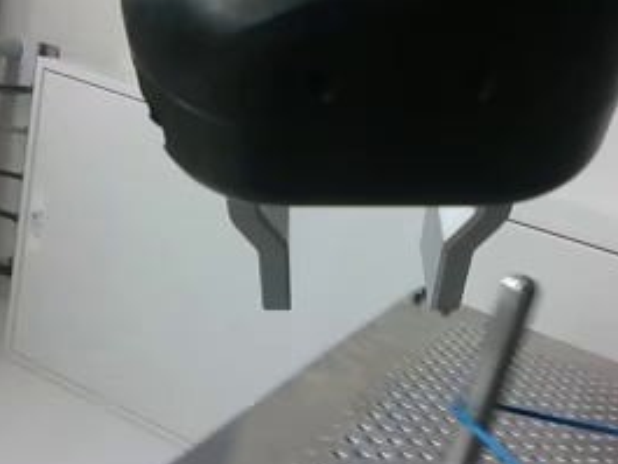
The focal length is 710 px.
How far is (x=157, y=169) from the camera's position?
4.664ft

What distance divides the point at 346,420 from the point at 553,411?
186 millimetres

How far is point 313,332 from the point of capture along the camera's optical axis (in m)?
1.312

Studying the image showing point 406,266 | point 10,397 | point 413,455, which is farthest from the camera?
point 10,397

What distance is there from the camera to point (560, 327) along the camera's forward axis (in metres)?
1.114

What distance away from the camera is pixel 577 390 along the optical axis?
0.577 metres

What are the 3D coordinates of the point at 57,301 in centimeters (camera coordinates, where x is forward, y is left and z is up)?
(158.2, 56.3, -15.7)

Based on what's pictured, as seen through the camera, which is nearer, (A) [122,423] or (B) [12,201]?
(A) [122,423]

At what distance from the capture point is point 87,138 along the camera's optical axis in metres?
1.491

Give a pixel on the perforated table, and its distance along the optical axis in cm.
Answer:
(367, 448), 40.7 cm

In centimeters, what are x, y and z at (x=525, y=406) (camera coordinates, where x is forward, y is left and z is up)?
(52.1, -16.1, -13.0)

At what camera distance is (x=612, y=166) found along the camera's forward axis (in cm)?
129.1

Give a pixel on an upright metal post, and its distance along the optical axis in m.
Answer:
(488, 392), 0.234 m

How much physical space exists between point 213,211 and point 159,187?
0.436ft

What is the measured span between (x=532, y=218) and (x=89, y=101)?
913 millimetres

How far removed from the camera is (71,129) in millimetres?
1508

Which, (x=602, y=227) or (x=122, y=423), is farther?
(x=122, y=423)

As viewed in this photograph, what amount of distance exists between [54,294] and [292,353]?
1.958 feet

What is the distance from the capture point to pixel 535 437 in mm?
477
